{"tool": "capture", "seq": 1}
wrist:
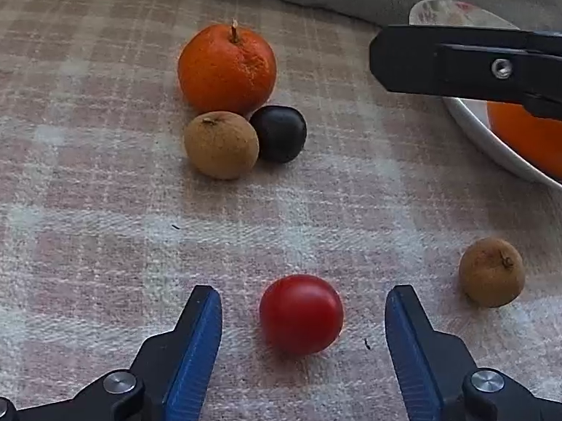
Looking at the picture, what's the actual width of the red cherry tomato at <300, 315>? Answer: 2.5 centimeters.
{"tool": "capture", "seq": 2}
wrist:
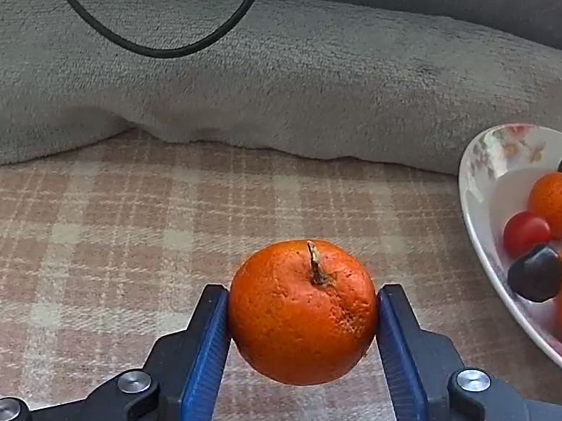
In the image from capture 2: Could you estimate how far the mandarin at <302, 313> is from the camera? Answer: 10.3 centimeters.
